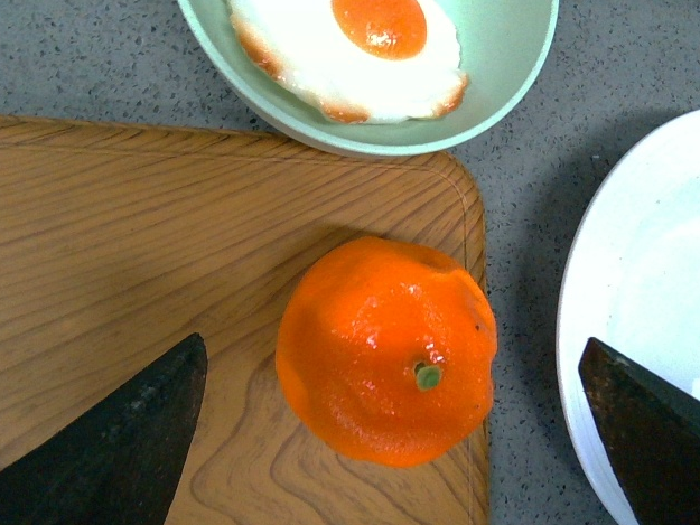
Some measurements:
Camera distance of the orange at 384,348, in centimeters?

12.3 cm from the camera.

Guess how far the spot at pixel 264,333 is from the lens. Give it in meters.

The spot at pixel 264,333 sits about 0.164 m away.

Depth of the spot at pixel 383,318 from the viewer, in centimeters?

12.5 cm from the camera.

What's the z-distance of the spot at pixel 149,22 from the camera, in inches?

About 6.9 in.

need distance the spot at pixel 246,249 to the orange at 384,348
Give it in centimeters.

It comes to 7.0 cm.

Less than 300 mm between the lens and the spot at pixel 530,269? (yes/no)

yes

